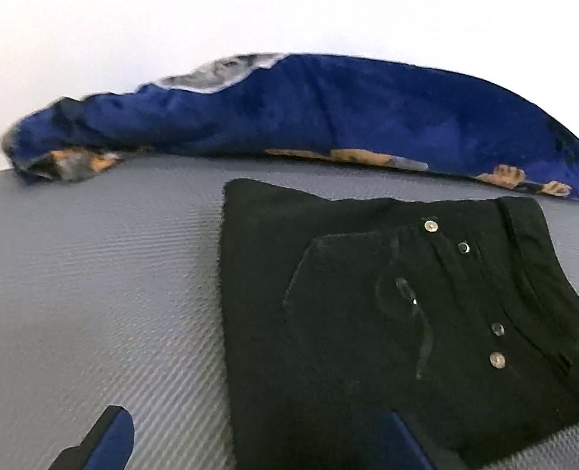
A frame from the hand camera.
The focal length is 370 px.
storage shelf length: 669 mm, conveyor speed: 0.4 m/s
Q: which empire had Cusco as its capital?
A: The Inca Empire had its capital at Cusco.
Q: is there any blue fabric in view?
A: Yes, there's blue fabric along the back.
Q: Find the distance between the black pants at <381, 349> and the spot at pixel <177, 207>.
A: 22.2 cm
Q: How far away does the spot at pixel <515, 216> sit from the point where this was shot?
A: 25.2 cm
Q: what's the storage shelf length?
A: 669 mm
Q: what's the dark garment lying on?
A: It's lying on a grey textured surface.
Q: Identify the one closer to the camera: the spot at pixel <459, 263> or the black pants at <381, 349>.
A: the black pants at <381, 349>
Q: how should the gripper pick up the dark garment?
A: pinch a fold gently and lift slowly
